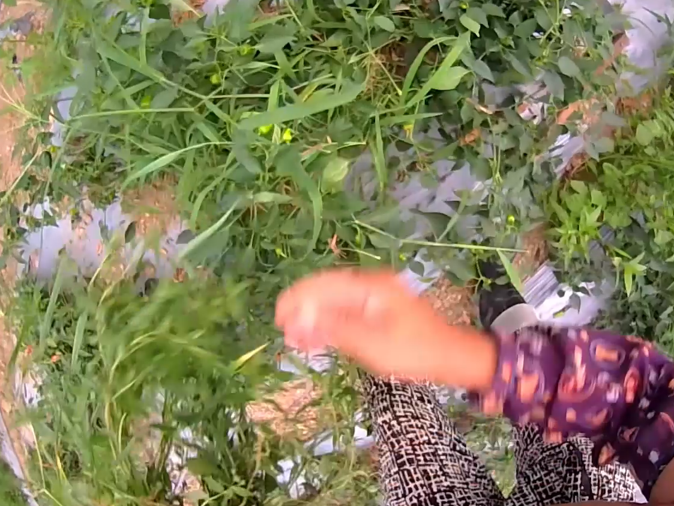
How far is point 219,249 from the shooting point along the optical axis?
0.469 metres

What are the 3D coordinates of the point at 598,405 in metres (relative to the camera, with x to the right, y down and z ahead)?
(0.201, 0.119, 0.217)

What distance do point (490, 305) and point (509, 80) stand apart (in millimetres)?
531

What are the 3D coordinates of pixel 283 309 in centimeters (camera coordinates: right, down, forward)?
(-4.1, 4.2, 27.7)

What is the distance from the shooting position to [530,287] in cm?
93.3

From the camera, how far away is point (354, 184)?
0.791 metres

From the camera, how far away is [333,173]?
48.0 centimetres

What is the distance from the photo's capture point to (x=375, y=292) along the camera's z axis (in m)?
0.248

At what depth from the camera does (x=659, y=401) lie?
0.188m

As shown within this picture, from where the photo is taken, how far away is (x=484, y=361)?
0.809 feet

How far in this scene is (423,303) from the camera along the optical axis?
24.0cm

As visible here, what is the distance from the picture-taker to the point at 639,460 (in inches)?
6.88

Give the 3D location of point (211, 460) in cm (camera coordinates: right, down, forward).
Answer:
(-19.6, 28.9, 45.2)

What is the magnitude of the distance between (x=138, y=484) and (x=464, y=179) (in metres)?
0.811
